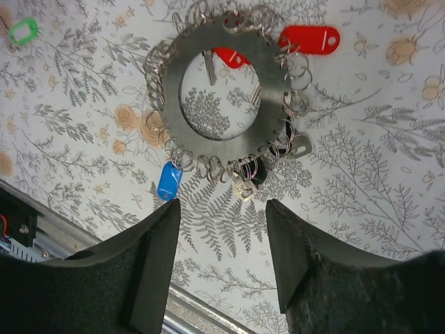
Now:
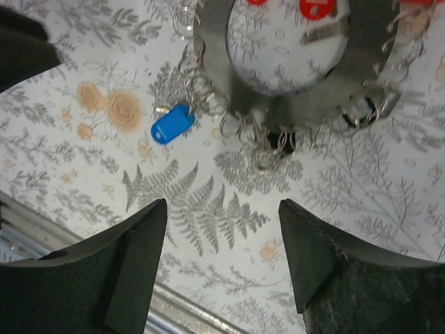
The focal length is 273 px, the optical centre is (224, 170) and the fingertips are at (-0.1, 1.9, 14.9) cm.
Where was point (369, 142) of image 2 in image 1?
[369, 153]
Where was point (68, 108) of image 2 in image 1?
[106, 127]
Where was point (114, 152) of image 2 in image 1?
[144, 165]
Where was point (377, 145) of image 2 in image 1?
[376, 155]
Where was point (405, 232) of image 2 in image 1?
[406, 233]
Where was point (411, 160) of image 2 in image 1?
[407, 168]
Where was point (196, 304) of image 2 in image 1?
[214, 308]
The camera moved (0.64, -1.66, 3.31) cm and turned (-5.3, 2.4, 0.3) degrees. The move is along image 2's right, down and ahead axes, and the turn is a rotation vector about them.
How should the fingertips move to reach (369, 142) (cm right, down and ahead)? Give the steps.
Match in image 1: (369, 153)
Lens distortion: small
Without the rotation = (369, 153) rotated by (5.3, -2.4, -0.3) degrees = (356, 127)
Parallax in y = 127 − 142 = -15 px
Pixels from centre = 127 − 170 = -43 px
Depth = (focal length × move down − pixels from centre × move ahead) / parallax = (273 × (-1.66) − (-43) × 3.31) / (-15) = (-453.18 − (-142.33)) / (-15) = -310.85 / (-15) = 20.7 cm
Right of the camera = (x − centre x) × depth / focal length = (369 − 224) × 20.7 / 273 = 11.0 cm
Down from the camera = (y − centre y) × depth / focal length = (142 − 170) × 20.7 / 273 = -2.1 cm
From the fingertips = (right, down, depth) − fingertips = (11.0, -2.1, 20.7) − (-0.1, 1.9, 14.9) = (11.1, -4.0, 5.8) cm
Would closing now pinch that exact spot? no
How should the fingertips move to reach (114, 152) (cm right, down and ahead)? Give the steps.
Match in image 1: (144, 165)
Lens distortion: small
Without the rotation = (144, 165) rotated by (5.3, -2.4, -0.3) degrees = (131, 140)
Parallax in x = 131 − 114 = 17 px
Pixels from centre = 131 − 224 = -93 px
Depth = (focal length × move right − pixels from centre × move ahead) / parallax = (273 × 0.64 − (-93) × 3.31) / 17 = (174.72 − (-307.83)) / 17 = 482.55 / 17 = 28.4 cm
Right of the camera ≈ -11.6 cm
Down from the camera ≈ -1.8 cm
From the fingertips = (right, down, depth) − fingertips = (-11.6, -1.8, 28.4) − (-0.1, 1.9, 14.9) = (-11.5, -3.7, 13.5) cm
Would closing now pinch that exact spot? no
